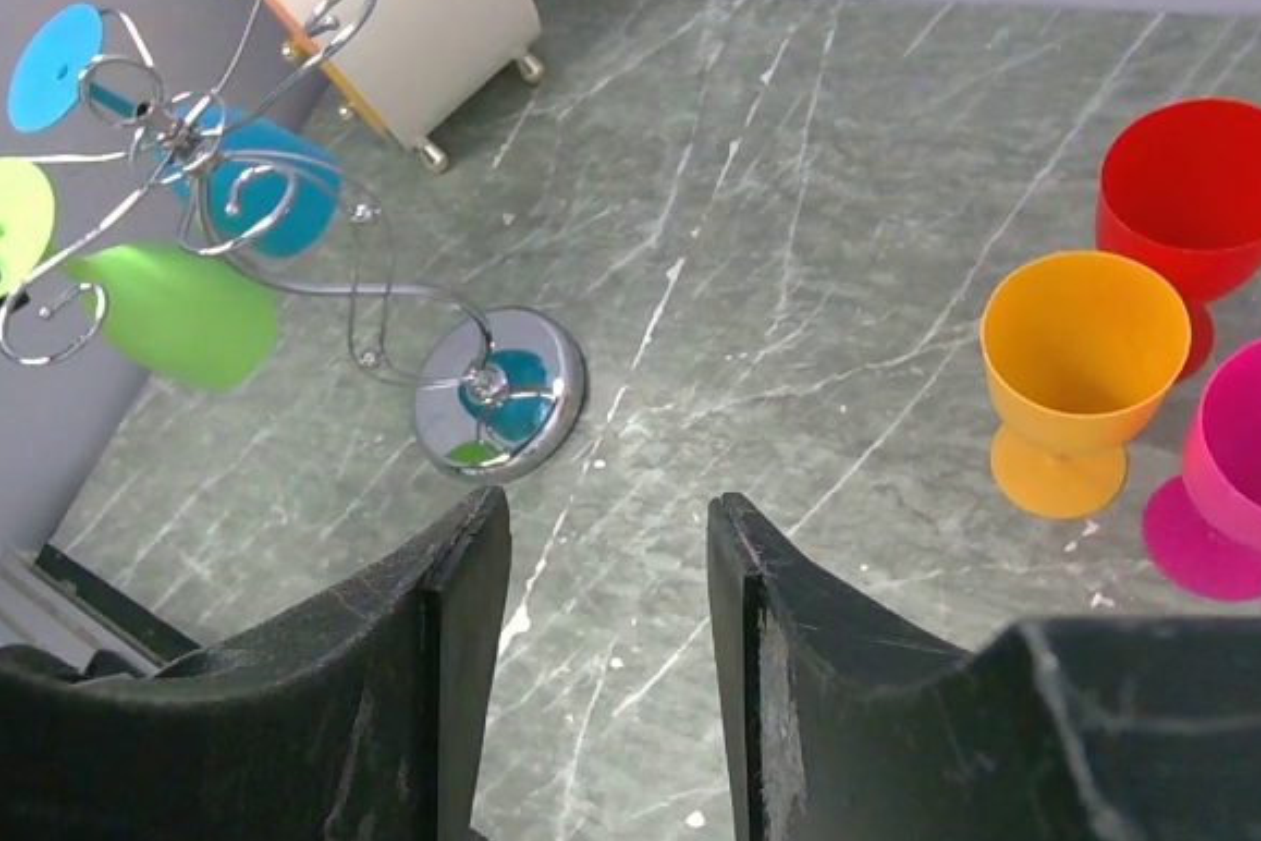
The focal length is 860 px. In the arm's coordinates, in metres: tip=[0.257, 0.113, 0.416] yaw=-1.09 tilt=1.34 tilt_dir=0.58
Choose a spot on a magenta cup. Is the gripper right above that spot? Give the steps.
Magenta cup: at (1231, 526)
Where the gripper would land: (888, 708)
Gap right in the picture ≈ 0.161 m
Gap up in the picture ≈ 0.056 m
Picture right, in the arm's axes = (cos(yaw), sin(yaw)) = (cos(-1.09), sin(-1.09)) = (0.462, -0.887)
Picture up, in the arm's axes = (-sin(yaw), cos(yaw)) = (0.887, 0.462)
Move = gap right * picture right + gap up * picture up = 0.161 * (0.462, -0.887) + 0.056 * (0.887, 0.462) = (0.124, -0.117) m
Goal = tip + move = (0.257, 0.113) + (0.124, -0.117) = (0.381, -0.004) m
Length of the move = sqrt(0.124^2 + (-0.117)^2) = 0.170 m
Lined up (within 0.02 m)? 0.170 >= 0.02, so no
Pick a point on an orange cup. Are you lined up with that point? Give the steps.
Orange cup: at (1087, 330)
Where the gripper would land: (888, 708)
Gap right in the picture ≈ 0.129 m
Gap up in the picture ≈ 0.164 m
Picture right, in the arm's axes = (cos(yaw), sin(yaw)) = (cos(-1.09), sin(-1.09)) = (0.462, -0.887)
Picture up, in the arm's axes = (-sin(yaw), cos(yaw)) = (0.887, 0.462)
Move = gap right * picture right + gap up * picture up = 0.129 * (0.462, -0.887) + 0.164 * (0.887, 0.462) = (0.205, -0.039) m
Goal = tip + move = (0.257, 0.113) + (0.205, -0.039) = (0.462, 0.074) m
Length of the move = sqrt(0.205^2 + (-0.039)^2) = 0.209 m
Lined up (within 0.02 m)? 0.209 >= 0.02, so no
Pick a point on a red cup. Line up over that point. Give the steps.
Red cup: at (1207, 177)
Where the gripper would land: (888, 708)
Gap right in the picture ≈ 0.196 m
Gap up in the picture ≈ 0.234 m
Picture right, in the arm's axes = (cos(yaw), sin(yaw)) = (cos(-1.09), sin(-1.09)) = (0.462, -0.887)
Picture up, in the arm's axes = (-sin(yaw), cos(yaw)) = (0.887, 0.462)
Move = gap right * picture right + gap up * picture up = 0.196 * (0.462, -0.887) + 0.234 * (0.887, 0.462) = (0.298, -0.066) m
Goal = tip + move = (0.257, 0.113) + (0.298, -0.066) = (0.555, 0.047) m
Length of the move = sqrt(0.298^2 + (-0.066)^2) = 0.305 m
Lined up to begin with (within 0.02 m)? 0.305 >= 0.02, so no
